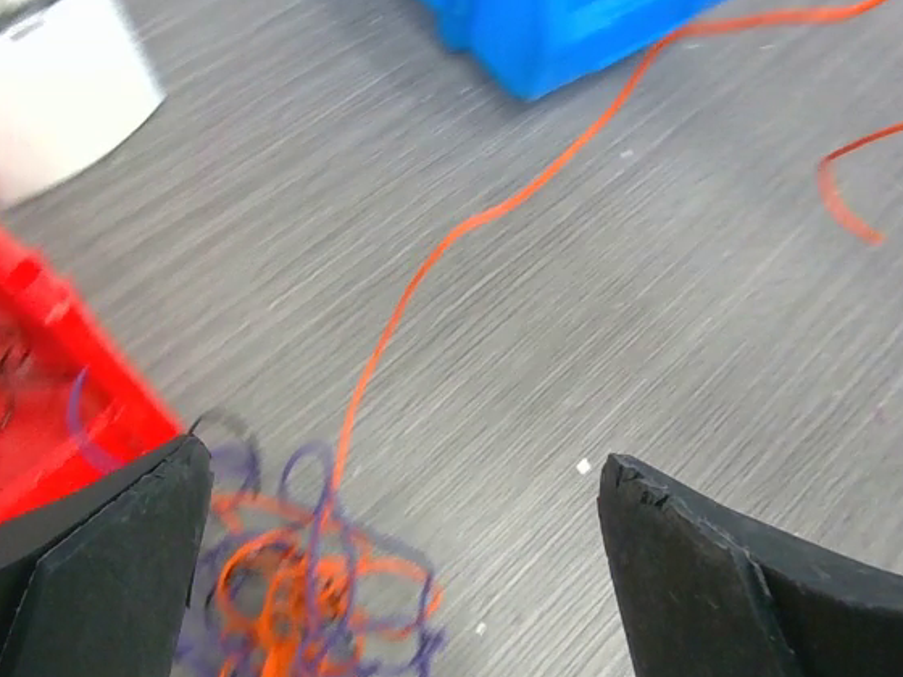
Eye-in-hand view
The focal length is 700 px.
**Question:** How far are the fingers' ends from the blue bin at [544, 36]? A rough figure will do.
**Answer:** 24cm

